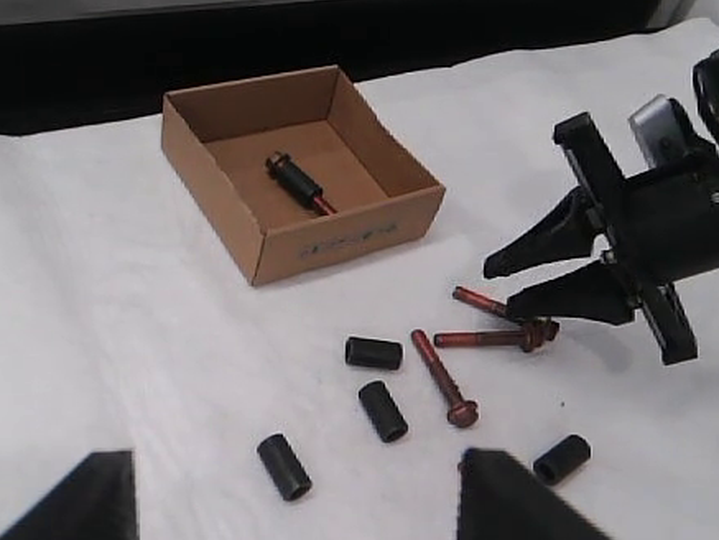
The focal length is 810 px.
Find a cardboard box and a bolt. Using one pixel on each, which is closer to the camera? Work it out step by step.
Cardboard box: pixel (311, 116), depth ≈ 63.8 cm
Bolt: pixel (461, 415), depth ≈ 48.1 cm
Compare the depths: 48.1 < 63.8
Answer: bolt
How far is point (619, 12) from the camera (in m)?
0.87
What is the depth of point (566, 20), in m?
0.84
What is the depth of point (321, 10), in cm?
67.9
